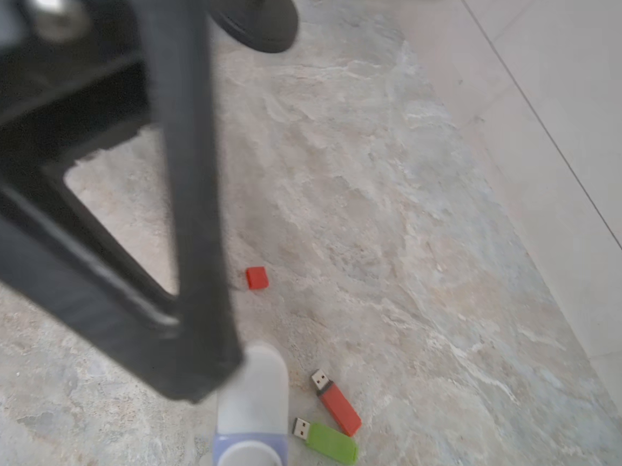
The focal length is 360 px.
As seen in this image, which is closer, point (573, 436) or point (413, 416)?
point (413, 416)

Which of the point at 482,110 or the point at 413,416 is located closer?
the point at 413,416

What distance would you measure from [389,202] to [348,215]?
0.064m

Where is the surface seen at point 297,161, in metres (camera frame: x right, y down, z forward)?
(-0.018, -0.068, 0.402)

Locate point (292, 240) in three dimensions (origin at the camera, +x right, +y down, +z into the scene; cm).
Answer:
(-2.1, 0.8, 35.2)

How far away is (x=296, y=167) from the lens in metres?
0.397

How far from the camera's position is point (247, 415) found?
0.077m

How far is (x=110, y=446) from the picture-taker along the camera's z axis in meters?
0.199

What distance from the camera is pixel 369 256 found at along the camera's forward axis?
0.391 meters

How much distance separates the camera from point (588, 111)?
0.464 metres

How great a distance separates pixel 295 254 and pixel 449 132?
32.5 centimetres

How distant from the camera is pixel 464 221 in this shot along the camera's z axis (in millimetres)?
493

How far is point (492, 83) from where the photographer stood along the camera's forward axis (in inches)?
20.55

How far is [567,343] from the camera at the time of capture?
49.1 cm

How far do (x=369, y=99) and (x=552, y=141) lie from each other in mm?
211

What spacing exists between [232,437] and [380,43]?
59.6 cm

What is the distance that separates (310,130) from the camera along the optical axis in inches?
17.10

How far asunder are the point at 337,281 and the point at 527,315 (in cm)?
26.2

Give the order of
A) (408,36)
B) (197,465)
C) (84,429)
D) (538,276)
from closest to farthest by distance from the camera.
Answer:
(84,429) → (197,465) → (538,276) → (408,36)

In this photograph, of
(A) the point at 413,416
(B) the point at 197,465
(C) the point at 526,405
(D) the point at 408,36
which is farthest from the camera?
(D) the point at 408,36

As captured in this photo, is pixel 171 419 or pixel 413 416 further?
pixel 413 416

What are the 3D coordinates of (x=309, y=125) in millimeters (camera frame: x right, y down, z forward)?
(-7, -110, 436)

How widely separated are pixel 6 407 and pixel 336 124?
40.8 centimetres
